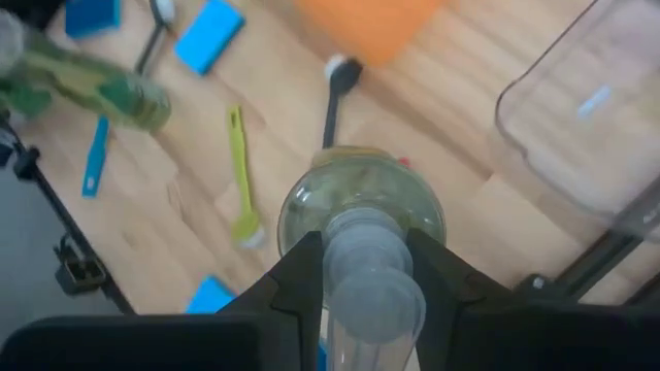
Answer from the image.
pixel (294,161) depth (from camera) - 44.3 cm
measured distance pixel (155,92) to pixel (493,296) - 52.1 cm
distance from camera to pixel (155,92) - 47.5 cm
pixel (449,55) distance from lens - 39.9 cm
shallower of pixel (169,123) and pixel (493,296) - pixel (493,296)
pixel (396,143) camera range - 40.6 cm
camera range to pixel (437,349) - 7.1 cm
